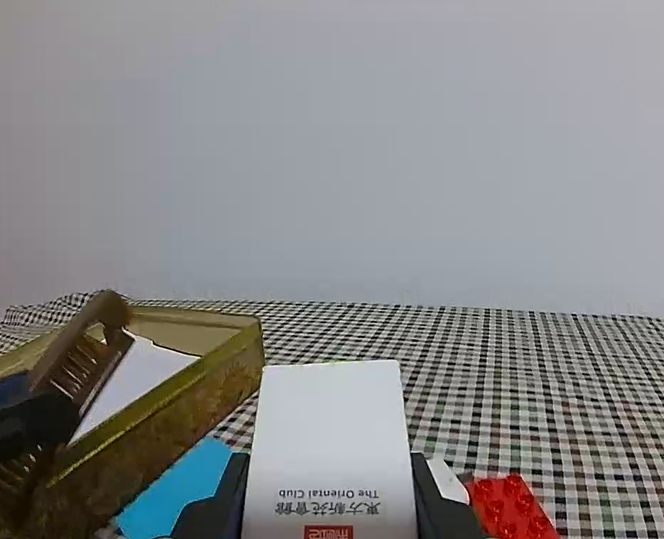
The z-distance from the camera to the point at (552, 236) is 48cm.
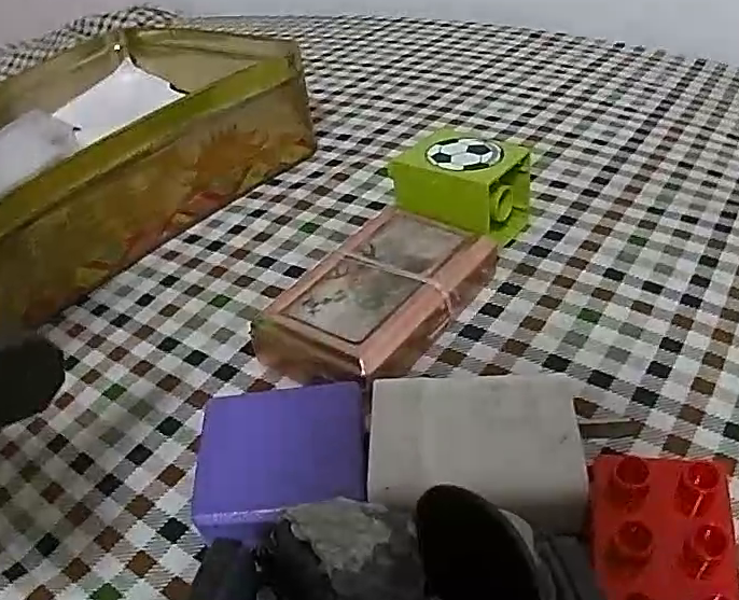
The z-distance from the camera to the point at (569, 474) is 13cm.
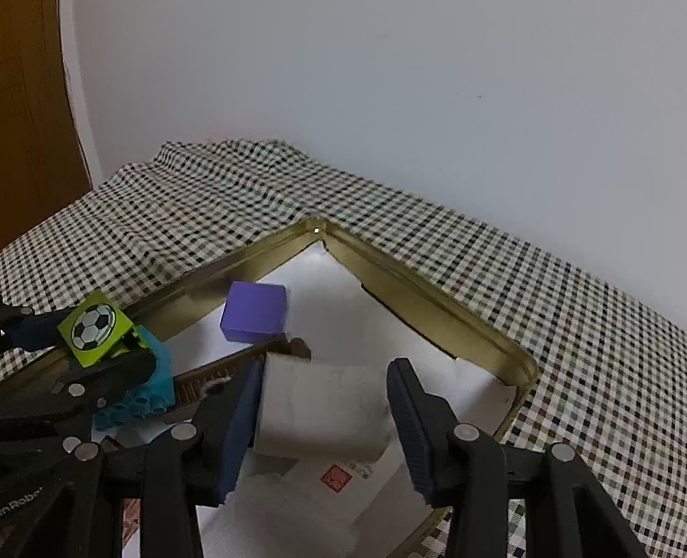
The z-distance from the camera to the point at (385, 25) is 35cm.
